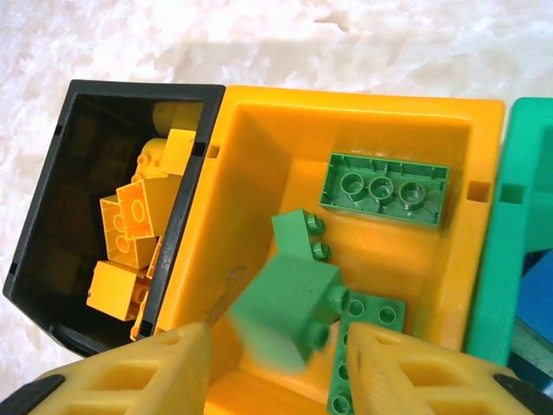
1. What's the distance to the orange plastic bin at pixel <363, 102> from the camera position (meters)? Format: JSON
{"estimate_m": 0.139}
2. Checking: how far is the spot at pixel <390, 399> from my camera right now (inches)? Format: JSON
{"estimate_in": 2.4}
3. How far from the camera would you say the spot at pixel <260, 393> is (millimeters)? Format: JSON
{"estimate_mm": 192}
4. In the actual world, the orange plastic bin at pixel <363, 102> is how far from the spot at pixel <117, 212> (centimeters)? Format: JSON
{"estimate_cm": 18.1}
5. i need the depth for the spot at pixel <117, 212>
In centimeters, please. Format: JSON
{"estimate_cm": 23.6}
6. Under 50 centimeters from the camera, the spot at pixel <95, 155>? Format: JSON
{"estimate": true}
